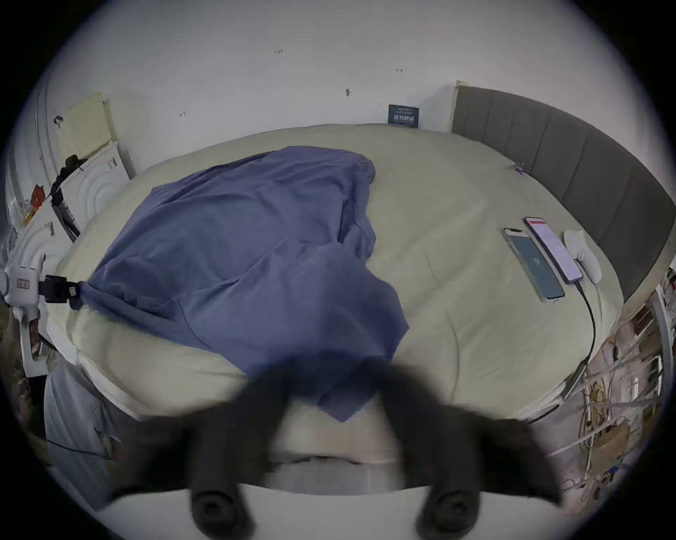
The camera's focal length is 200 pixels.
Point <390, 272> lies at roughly 7.5 in from the camera.
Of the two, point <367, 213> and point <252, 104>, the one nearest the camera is point <367, 213>.
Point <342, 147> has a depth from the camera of 15.2 in.
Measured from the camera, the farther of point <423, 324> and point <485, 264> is point <485, 264>.
